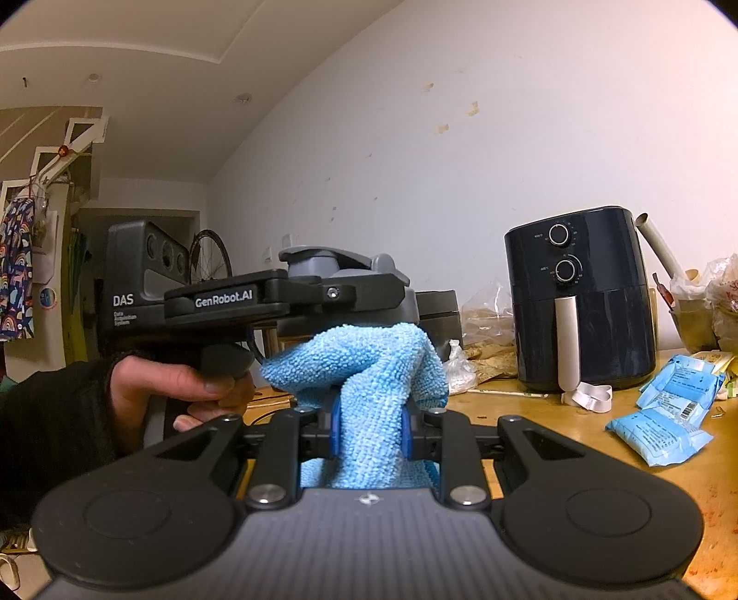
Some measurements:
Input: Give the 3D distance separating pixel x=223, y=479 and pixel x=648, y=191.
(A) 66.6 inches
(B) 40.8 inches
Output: (B)
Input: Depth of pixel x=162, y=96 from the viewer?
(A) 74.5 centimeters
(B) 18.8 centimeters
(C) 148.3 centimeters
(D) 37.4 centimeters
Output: (C)
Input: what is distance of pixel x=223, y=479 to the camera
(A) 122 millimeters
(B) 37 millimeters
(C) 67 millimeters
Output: (C)
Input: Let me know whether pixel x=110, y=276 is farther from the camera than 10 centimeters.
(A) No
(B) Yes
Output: (B)
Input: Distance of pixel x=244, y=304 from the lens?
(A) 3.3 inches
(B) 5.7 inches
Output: (B)
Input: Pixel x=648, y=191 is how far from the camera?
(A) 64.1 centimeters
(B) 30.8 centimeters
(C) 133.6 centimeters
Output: (A)
